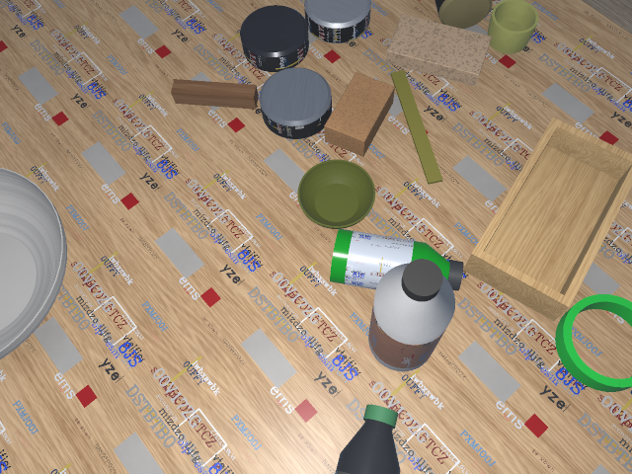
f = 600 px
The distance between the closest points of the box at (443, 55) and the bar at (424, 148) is 0.6 cm.
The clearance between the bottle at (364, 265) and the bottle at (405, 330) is 0.6 cm.
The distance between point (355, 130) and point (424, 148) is 8.6 cm.
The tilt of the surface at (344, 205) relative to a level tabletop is 0 degrees.
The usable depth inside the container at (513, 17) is 3.2 cm.
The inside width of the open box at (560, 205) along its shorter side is 8.6 cm.
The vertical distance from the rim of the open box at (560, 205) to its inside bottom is 3.7 cm.
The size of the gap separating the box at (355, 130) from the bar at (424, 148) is 0.9 cm.
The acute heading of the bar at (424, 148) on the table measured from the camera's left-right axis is 78 degrees.
